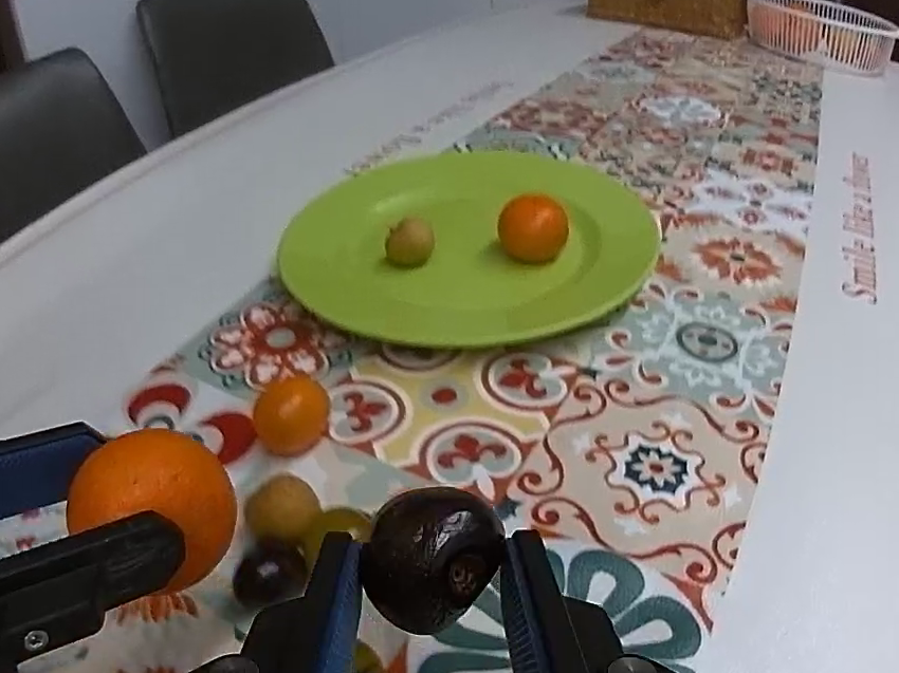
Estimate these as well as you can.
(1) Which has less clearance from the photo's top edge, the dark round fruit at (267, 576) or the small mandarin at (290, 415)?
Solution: the small mandarin
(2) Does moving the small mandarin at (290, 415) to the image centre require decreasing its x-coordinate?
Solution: no
